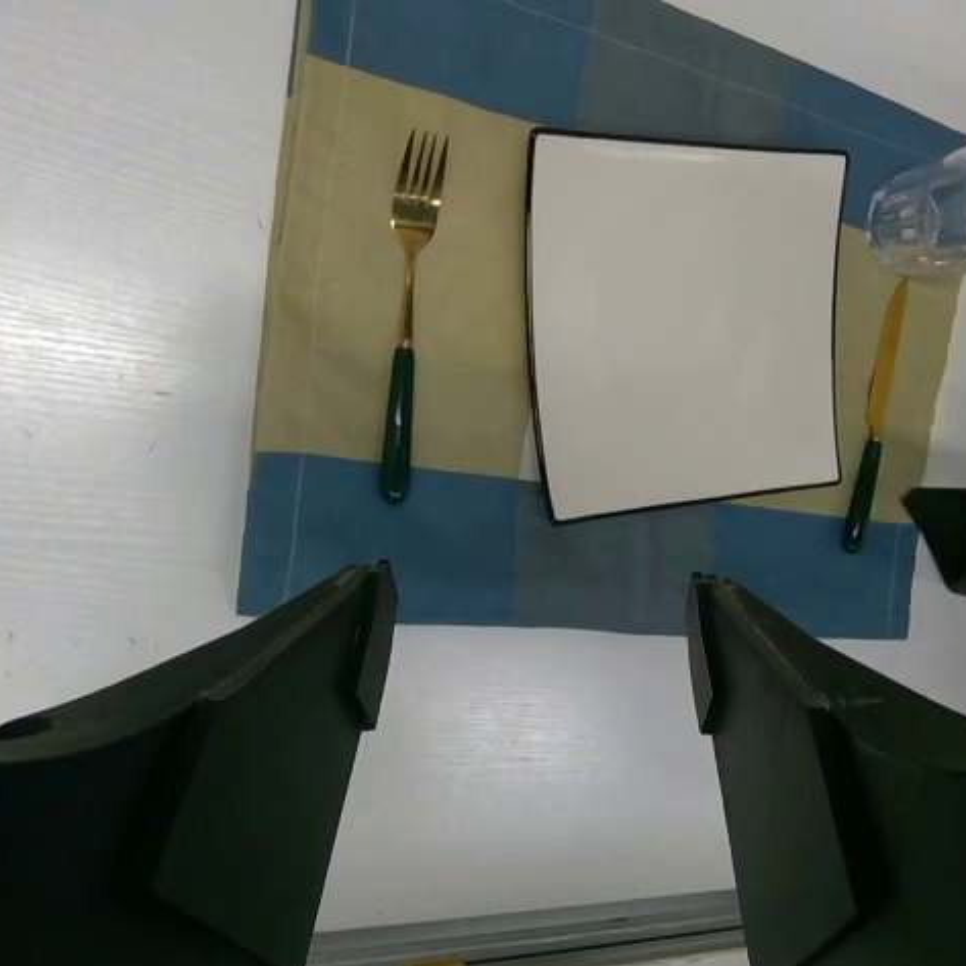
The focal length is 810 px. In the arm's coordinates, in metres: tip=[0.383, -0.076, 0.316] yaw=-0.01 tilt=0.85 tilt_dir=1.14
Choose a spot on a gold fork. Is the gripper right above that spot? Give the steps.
Gold fork: at (415, 203)
Going straight down, the gripper lands at: (317, 463)
Error right in the picture ≈ 0.053 m
Error up in the picture ≈ 0.135 m
Picture right, in the arm's axes = (cos(yaw), sin(yaw)) = (cos(-0.01), sin(-0.01)) = (1.000, -0.010)
Picture up, in the arm's axes = (-sin(yaw), cos(yaw)) = (0.010, 1.000)
Move = error right · picture right + error up · picture up = 0.053 · (1.000, -0.010) + 0.135 · (0.010, 1.000) = (0.054, 0.134) m
New position = tip + move = (0.383, -0.076) + (0.054, 0.134) = (0.437, 0.058) m
Distance to move = √(0.054² + 0.134²) = 0.144 m
Lined up (within 0.02 m)? 0.144 ≥ 0.02, so no
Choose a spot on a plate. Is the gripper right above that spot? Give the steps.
Plate: at (679, 256)
Going straight down, the gripper lands at: (317, 463)
Error right in the picture ≈ 0.210 m
Error up in the picture ≈ 0.119 m
Picture right, in the arm's axes = (cos(yaw), sin(yaw)) = (cos(-0.01), sin(-0.01)) = (1.000, -0.010)
Picture up, in the arm's axes = (-sin(yaw), cos(yaw)) = (0.010, 1.000)
Move = error right · picture right + error up · picture up = 0.210 · (1.000, -0.010) + 0.119 · (0.010, 1.000) = (0.211, 0.117) m
New position = tip + move = (0.383, -0.076) + (0.211, 0.117) = (0.594, 0.041) m
Distance to move = √(0.211² + 0.117²) = 0.241 m
Lined up (within 0.02 m)? 0.241 ≥ 0.02, so no
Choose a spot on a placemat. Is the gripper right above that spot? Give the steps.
Placemat: at (478, 72)
Going straight down, the gripper lands at: (317, 463)
Error right in the picture ≈ 0.087 m
Error up in the picture ≈ 0.205 m
Picture right, in the arm's axes = (cos(yaw), sin(yaw)) = (cos(-0.01), sin(-0.01)) = (1.000, -0.010)
Picture up, in the arm's axes = (-sin(yaw), cos(yaw)) = (0.010, 1.000)
Move = error right · picture right + error up · picture up = 0.087 · (1.000, -0.010) + 0.205 · (0.010, 1.000) = (0.089, 0.204) m
New position = tip + move = (0.383, -0.076) + (0.089, 0.204) = (0.472, 0.128) m
Distance to move = √(0.089² + 0.204²) = 0.223 m
Lined up (within 0.02 m)? 0.223 ≥ 0.02, so no
